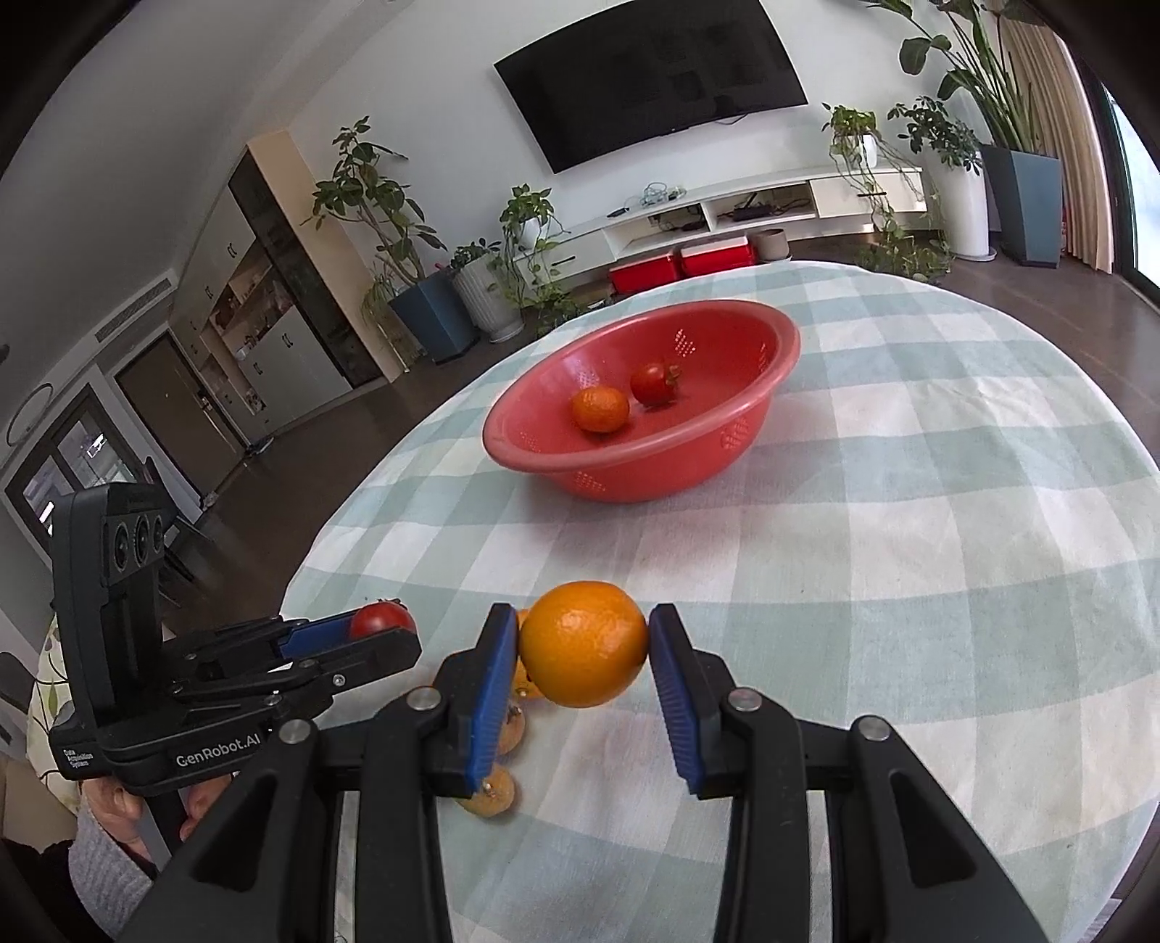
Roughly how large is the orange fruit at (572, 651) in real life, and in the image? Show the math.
Real span ≈ 3.4 cm
Edges: (535, 682), (633, 602)
Apparent span = √((633 - 535)² + (682 - 602)²) = 127 px
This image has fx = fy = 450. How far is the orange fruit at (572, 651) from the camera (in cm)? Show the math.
Distance = focal length · real span / apparent span = 450 · 3.4 / 127 = 12.0 cm
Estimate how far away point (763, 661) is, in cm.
15.6
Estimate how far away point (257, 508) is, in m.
2.610
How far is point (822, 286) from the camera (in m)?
0.366
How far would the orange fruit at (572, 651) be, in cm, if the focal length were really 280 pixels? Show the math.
Distance = focal length · real span / apparent span = 280 · 3.4 / 127 = 7.5 cm
